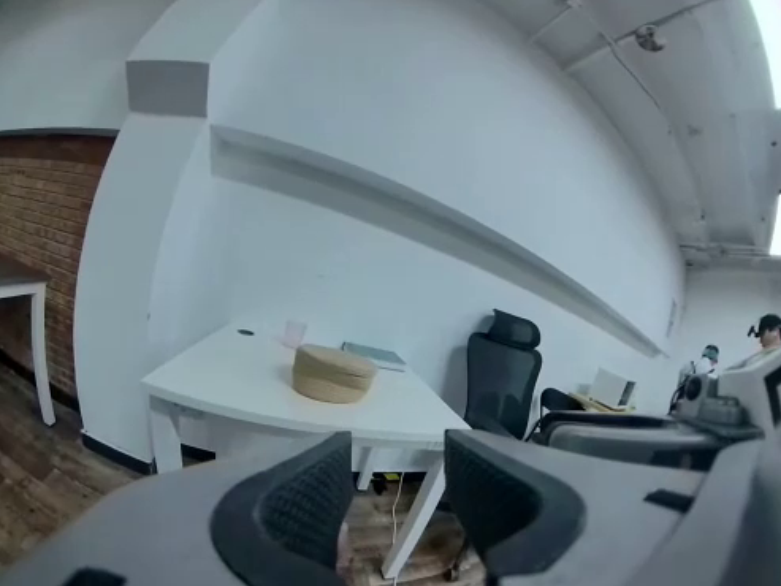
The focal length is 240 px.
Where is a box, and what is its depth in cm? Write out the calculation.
Location: (333, 372)
Edges: (291, 369), (371, 382)
Apparent span = sqrt((371 - 291)^2 + (382 - 369)^2) = 81 px
Real span: about 20.2 cm
Distance from the camera = focal length * real span / apparent span = 240 * 20.2 / 81 = 59.9 cm
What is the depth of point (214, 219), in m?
0.806
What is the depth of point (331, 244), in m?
0.975
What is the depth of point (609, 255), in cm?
141.1
